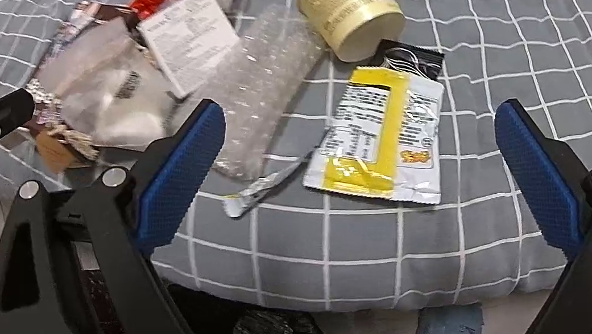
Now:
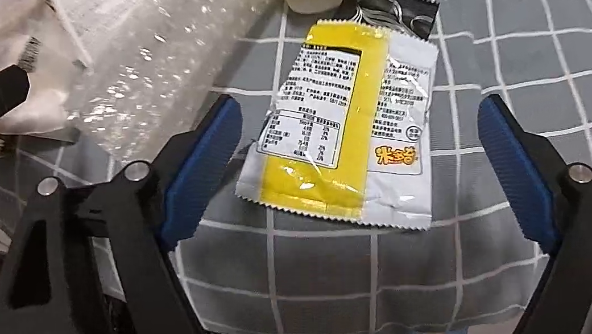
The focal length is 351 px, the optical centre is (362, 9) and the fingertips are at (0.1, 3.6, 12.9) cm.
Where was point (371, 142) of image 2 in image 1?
[398, 147]
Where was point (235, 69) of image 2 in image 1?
[298, 101]
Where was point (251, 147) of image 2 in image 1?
[314, 151]
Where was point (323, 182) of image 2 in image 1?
[366, 173]
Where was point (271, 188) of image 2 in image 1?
[330, 178]
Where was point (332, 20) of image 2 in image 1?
[368, 66]
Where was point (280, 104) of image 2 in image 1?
[335, 123]
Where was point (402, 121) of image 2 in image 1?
[419, 134]
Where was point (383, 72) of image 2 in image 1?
[405, 101]
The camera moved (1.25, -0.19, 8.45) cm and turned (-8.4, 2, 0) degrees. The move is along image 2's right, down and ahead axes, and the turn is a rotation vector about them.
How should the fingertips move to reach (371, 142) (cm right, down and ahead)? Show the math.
Match in image 1: (398, 147)
Lens distortion: too large to triangulate
Depth ≈ 15.7 cm
Right of the camera ≈ 0.4 cm
Down from the camera ≈ 6.2 cm
Offset = (right, down, depth) - fingertips = (0.4, 6.2, 15.7) - (0.1, 3.6, 12.9) = (0.3, 2.6, 2.8) cm
Between the fingers? no
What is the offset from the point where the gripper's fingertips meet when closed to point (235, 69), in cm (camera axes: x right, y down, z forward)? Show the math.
Match in image 1: (298, 101)
Lens distortion: too large to triangulate
Depth ≈ 19.3 cm
Right of the camera ≈ -7.4 cm
Down from the camera ≈ 3.5 cm
Offset = (right, down, depth) - fingertips = (-7.4, 3.5, 19.3) - (0.1, 3.6, 12.9) = (-7.5, -0.1, 6.4) cm
Between the fingers? no
